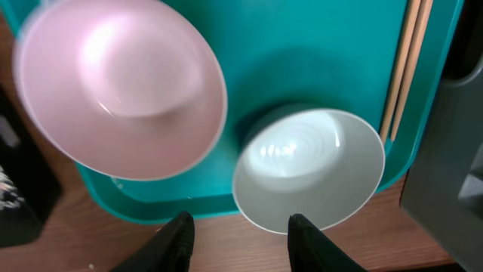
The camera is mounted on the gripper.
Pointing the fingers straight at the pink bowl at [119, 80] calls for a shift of 9.1 cm to the left and 3.0 cm up.
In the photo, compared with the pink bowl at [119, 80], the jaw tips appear lower.
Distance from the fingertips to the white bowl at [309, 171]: 16.3 cm.
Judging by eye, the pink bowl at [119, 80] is 18.2 cm from the camera.
